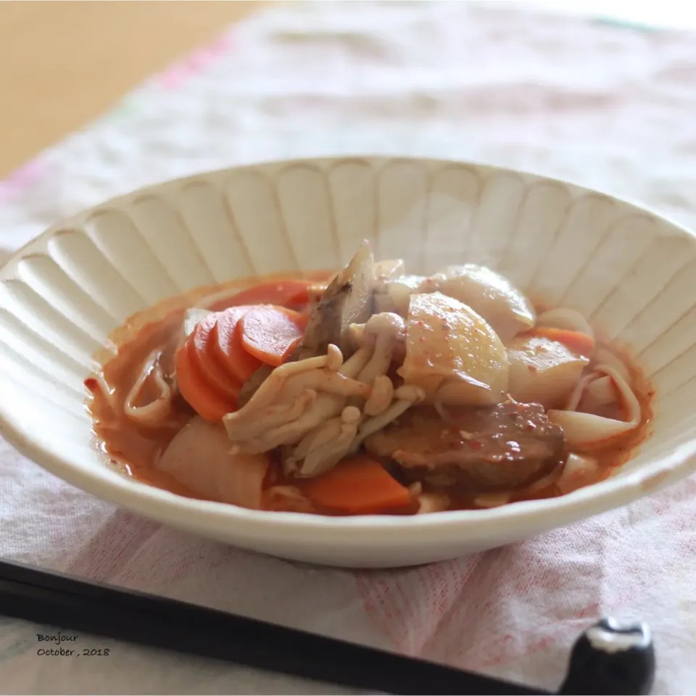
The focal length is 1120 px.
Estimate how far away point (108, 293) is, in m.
0.358
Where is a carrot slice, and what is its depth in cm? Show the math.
Location: (356, 488)
Opposite edges: (301, 485), (408, 491)
Size in pixels = sqrt((408 - 301)^2 + (491 - 485)^2) = 107 px
Actual size ≈ 2.8 cm
Depth = focal length * actual size / size in pixels = 1120 * 2.8 / 107 = 29.3 cm
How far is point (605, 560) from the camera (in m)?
0.294
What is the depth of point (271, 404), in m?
0.296
